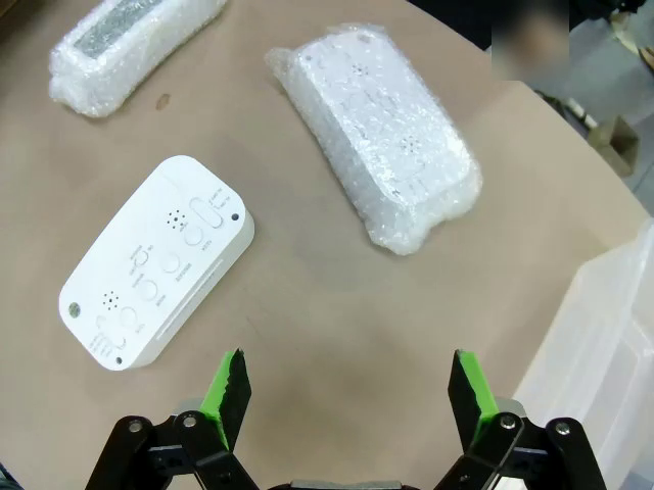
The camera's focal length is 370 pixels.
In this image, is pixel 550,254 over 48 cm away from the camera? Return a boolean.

False

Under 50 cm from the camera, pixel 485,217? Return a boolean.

True

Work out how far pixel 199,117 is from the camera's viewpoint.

26.9 cm

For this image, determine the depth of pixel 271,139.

27.2 cm

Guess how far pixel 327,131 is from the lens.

24.1 cm

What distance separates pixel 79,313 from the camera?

19.1 cm

